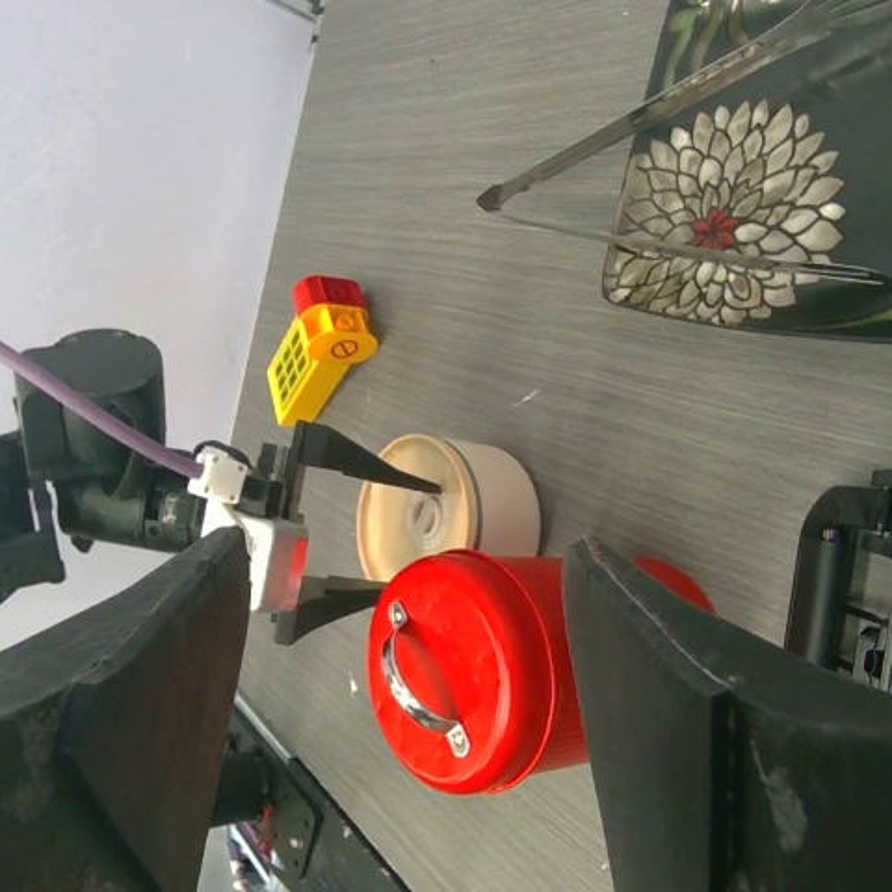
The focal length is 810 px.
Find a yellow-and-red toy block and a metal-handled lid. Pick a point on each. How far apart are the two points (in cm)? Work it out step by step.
Yellow-and-red toy block: pixel (318, 346), depth ≈ 67.9 cm
Metal-handled lid: pixel (469, 673), depth ≈ 34.1 cm
Offset across the image ≈ 21.3 cm
Depth offset = 67.9 - 34.1 = 33.8 cm
Distance = √(offset across the image² + depth offset²) = √(21.3² + 33.8²) = 40.0 cm
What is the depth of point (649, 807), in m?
0.095
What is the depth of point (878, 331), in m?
0.354
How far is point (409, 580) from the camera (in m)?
0.376
